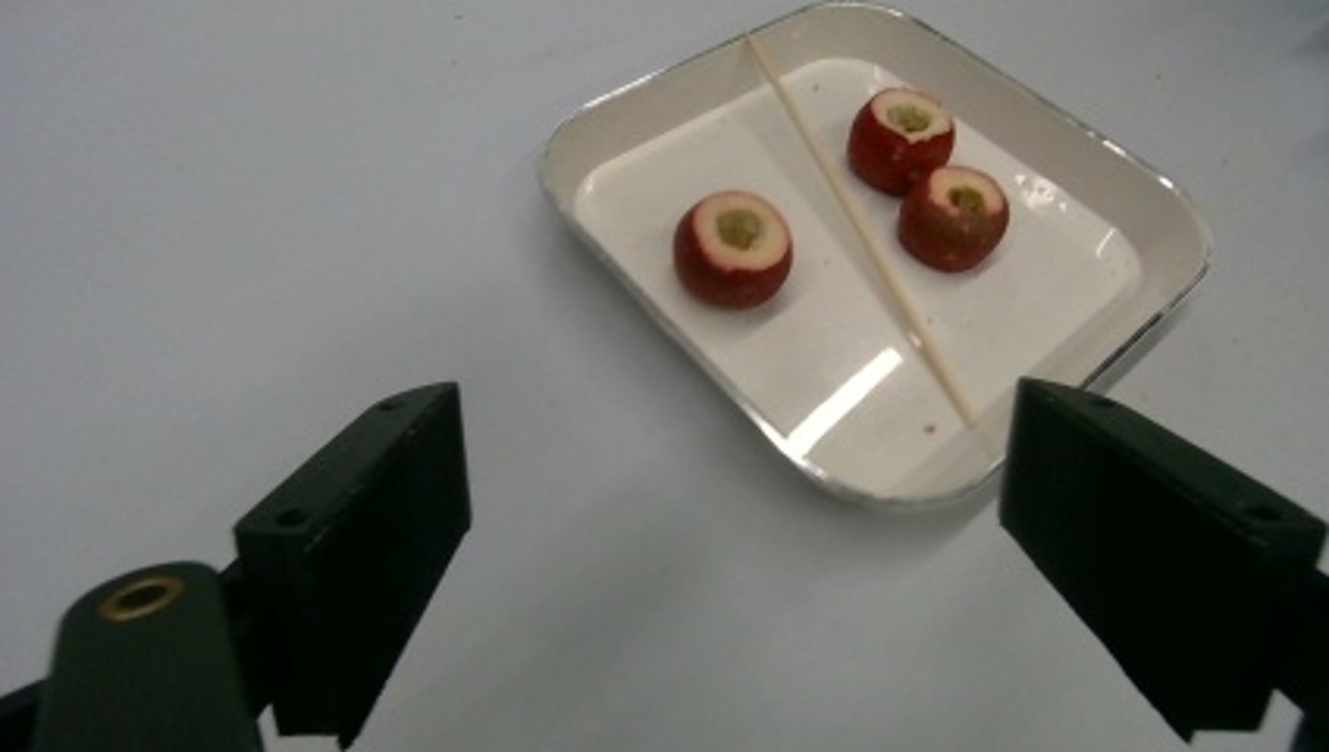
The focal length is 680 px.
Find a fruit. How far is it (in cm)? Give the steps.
Location: (731, 233)
Edges: (675, 250), (791, 250)
Span in the image = 791 - 675 = 116 px
Real span ≈ 2.9 cm
Depth = focal length · real span / span in the image = 680 · 2.9 / 116 = 17.0 cm
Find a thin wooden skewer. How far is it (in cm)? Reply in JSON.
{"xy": [926, 343], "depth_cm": 18.2}
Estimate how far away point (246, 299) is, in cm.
18.5
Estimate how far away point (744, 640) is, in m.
0.14
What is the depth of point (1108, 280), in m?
0.20
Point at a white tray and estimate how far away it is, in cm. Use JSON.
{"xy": [1095, 264], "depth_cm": 20.2}
